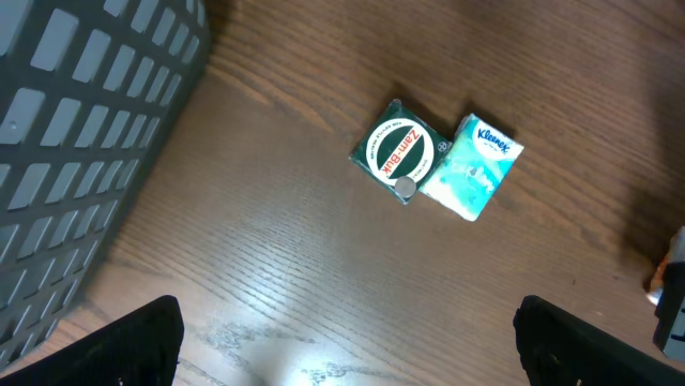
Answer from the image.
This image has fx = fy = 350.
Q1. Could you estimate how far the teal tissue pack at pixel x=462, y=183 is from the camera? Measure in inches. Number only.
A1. 11.0

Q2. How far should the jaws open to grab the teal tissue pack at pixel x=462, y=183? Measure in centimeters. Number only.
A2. 4.7

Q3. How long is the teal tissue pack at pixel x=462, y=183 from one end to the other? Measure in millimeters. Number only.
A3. 73

